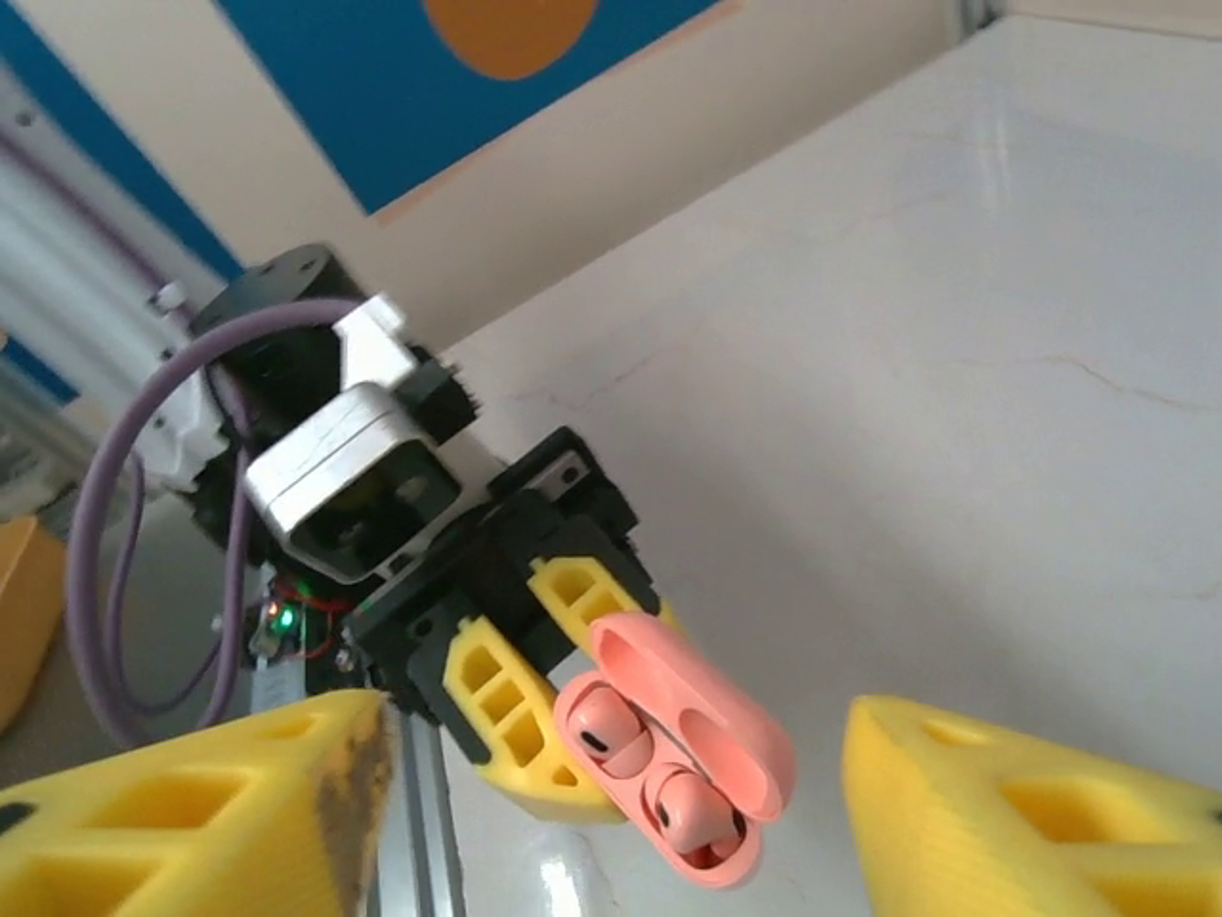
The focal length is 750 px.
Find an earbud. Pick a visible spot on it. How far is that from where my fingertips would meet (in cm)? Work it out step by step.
Where the fingertips would meet: at (618, 726), depth ≈ 9.4 cm
Earbud: at (604, 725), depth ≈ 17.5 cm
Ahead = object depth − fingertip depth = 17.5 − 9.4 = 8.1 cm
Right of the fingertips ≈ -0.2 cm
Down from the fingertips ≈ 2.9 cm
Straight-line distance = √(ahead² + right² + down²) = √(8.1² + (-0.2)² + 2.9²) = 8.6 cm
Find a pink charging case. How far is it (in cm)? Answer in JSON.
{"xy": [711, 730], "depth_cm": 16.5}
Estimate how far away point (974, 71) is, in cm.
67.1
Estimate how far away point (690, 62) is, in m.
0.722
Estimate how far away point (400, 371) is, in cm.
19.4
